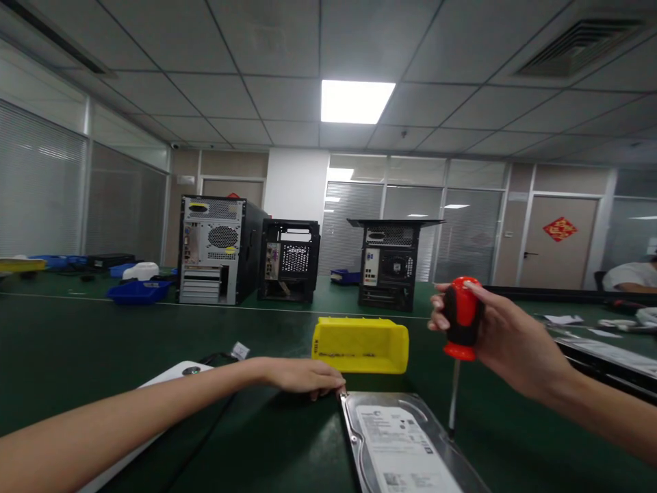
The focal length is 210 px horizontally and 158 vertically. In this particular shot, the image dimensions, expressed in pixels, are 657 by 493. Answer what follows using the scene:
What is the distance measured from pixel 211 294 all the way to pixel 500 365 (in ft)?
2.197

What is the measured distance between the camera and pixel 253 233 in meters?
0.705

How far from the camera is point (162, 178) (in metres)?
3.426

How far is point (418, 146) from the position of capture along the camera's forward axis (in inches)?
113.28

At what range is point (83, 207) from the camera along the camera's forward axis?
2301 millimetres

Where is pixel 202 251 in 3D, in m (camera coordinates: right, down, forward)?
(-0.380, 0.019, 0.616)

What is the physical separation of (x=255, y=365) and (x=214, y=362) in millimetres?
165

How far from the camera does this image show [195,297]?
0.630 m

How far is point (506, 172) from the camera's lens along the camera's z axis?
3.748m

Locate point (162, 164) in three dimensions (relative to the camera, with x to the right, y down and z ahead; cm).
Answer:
(-275.3, -180.4, 333.1)

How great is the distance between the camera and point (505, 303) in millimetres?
197

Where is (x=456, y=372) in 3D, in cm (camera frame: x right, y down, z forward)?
(12.8, 16.8, 22.6)

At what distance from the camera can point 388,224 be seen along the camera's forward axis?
0.714m

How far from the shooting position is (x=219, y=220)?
0.610m
